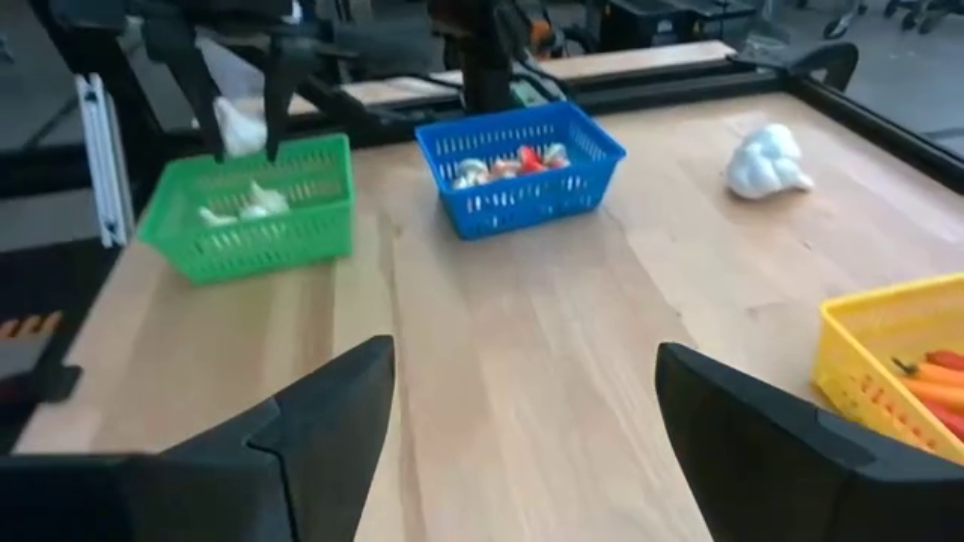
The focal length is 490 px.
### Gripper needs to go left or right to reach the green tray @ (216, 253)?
Left

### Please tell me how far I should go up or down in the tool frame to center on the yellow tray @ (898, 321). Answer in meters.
0.068 meters down

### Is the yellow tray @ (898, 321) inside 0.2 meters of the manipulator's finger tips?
No

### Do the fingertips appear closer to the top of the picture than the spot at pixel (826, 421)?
Yes

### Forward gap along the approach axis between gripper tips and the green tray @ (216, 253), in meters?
0.248 meters

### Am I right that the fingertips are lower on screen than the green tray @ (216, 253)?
Yes

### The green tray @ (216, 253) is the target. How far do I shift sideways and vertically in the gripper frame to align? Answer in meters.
0.210 meters left, 0.057 meters down

